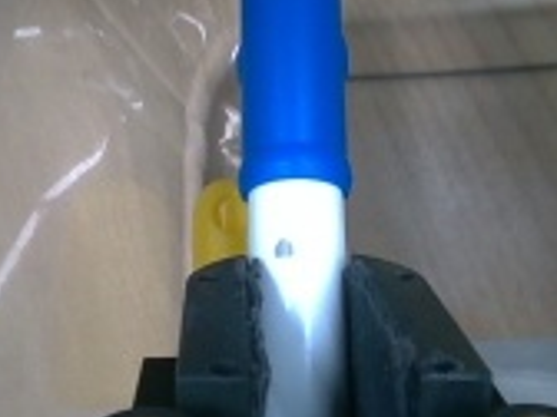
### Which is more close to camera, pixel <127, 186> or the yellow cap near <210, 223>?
The yellow cap near <210, 223>.

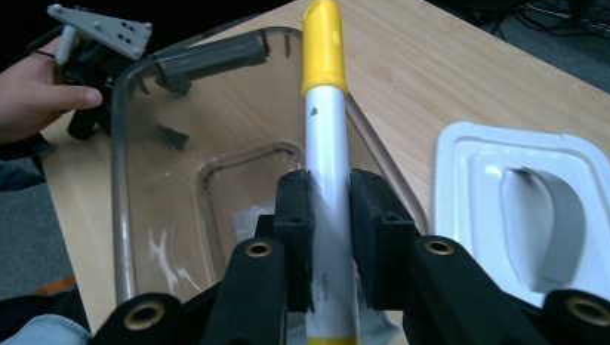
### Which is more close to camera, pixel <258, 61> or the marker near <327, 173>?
The marker near <327, 173>.

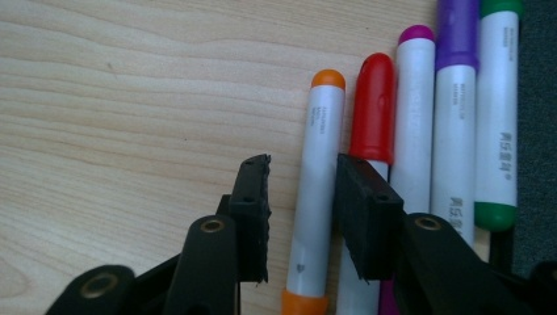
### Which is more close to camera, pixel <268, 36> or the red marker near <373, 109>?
The red marker near <373, 109>.

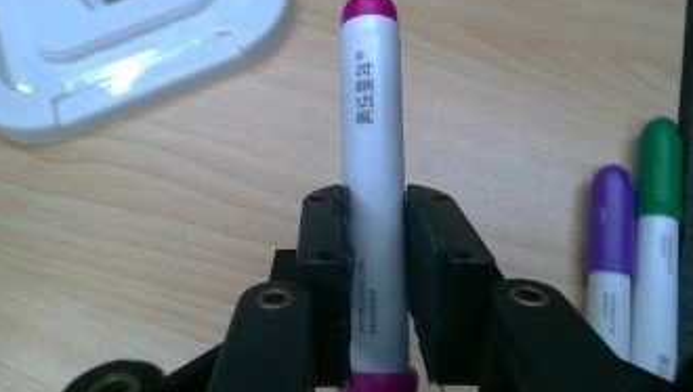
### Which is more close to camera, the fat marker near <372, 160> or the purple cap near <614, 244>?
The fat marker.

